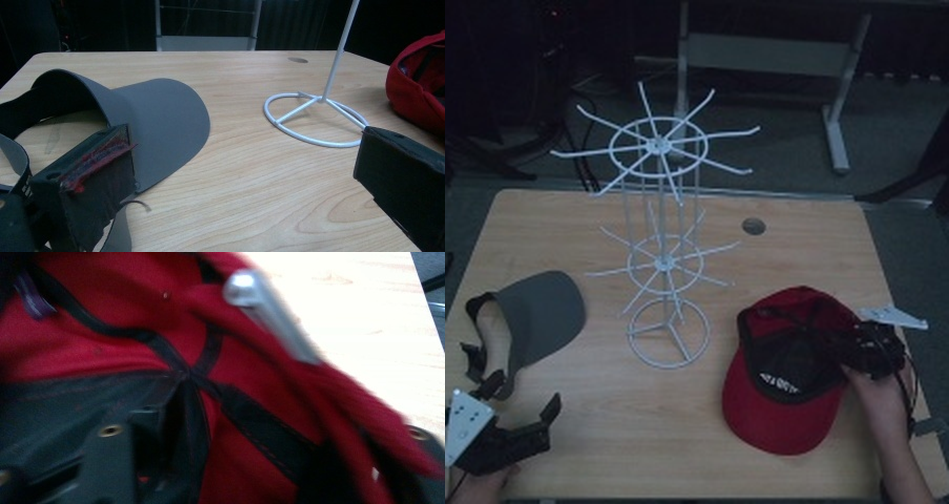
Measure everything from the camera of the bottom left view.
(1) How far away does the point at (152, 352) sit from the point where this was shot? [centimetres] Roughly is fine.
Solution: 17 centimetres
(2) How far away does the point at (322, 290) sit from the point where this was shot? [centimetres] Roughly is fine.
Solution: 21 centimetres
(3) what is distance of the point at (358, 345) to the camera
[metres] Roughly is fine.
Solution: 0.18 metres
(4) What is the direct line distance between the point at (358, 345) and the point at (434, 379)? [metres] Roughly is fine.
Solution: 0.05 metres
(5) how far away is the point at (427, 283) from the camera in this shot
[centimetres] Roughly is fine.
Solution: 95 centimetres
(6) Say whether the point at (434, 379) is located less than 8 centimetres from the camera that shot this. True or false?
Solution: false
